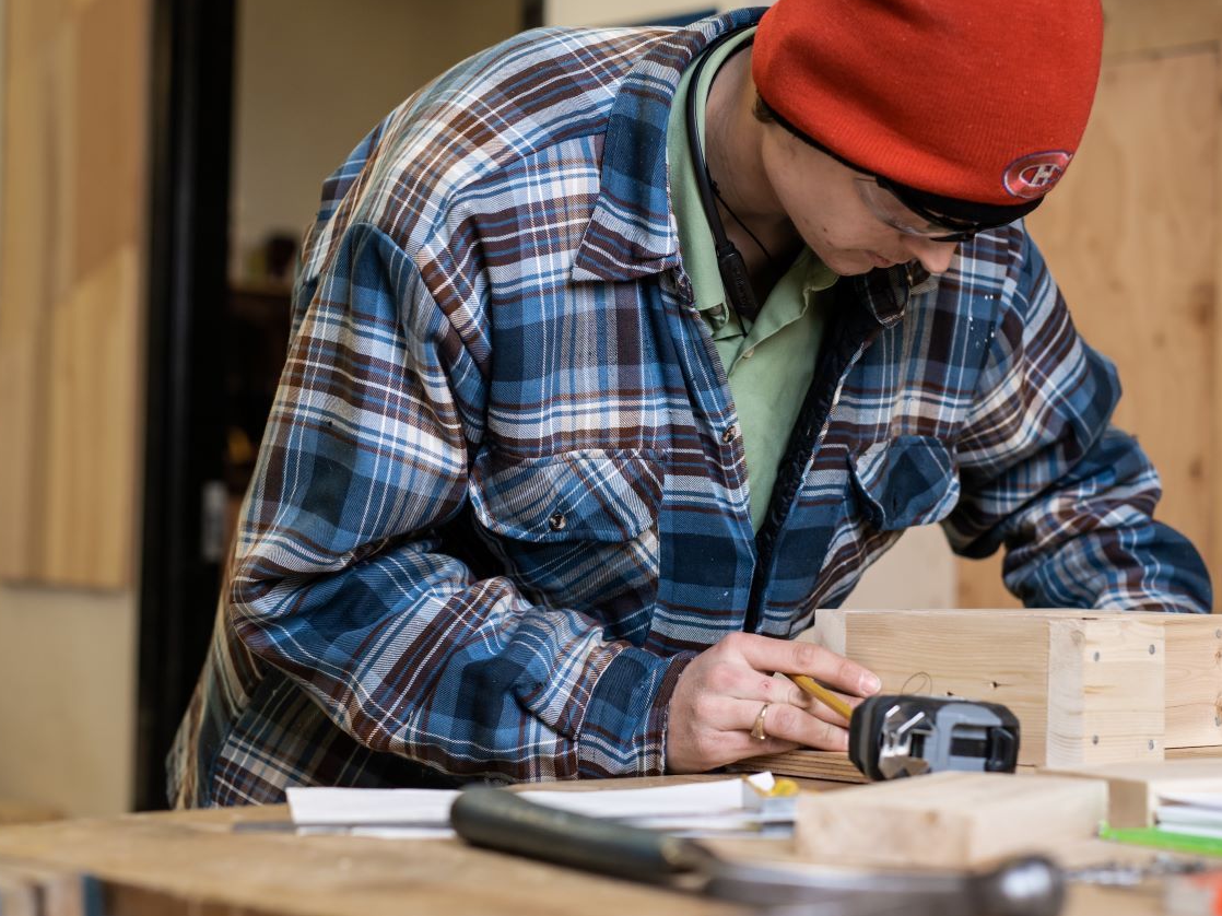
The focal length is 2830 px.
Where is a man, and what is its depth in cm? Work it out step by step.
Pixel: (682, 378)
Endpoints: (183, 787), (1099, 30)
Span in the image = sqrt((1099 - 183)^2 + (787 - 30)^2) = 1188 px
Real span ≈ 90.8 cm
Depth = focal length * real span / span in the image = 2830 * 90.8 / 1188 = 216.3 cm
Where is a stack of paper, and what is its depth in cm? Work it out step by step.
Pixel: (609, 803)
Endpoints: (295, 811), (795, 803)
Span in the image = sqrt((795 - 295)^2 + (811 - 803)^2) = 500 px
Real span ≈ 30.8 cm
Depth = focal length * real span / span in the image = 2830 * 30.8 / 500 = 174.3 cm
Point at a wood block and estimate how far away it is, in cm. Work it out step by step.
Pixel: (1026, 671)
Endpoints: (819, 626), (1163, 702)
Span in the image = sqrt((1163 - 819)^2 + (702 - 626)^2) = 352 px
Real span ≈ 24.7 cm
Depth = focal length * real span / span in the image = 2830 * 24.7 / 352 = 198.6 cm
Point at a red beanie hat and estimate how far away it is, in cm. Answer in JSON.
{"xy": [942, 37], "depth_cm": 201.8}
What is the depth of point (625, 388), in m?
2.20
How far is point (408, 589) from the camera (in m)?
2.04
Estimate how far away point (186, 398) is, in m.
4.52
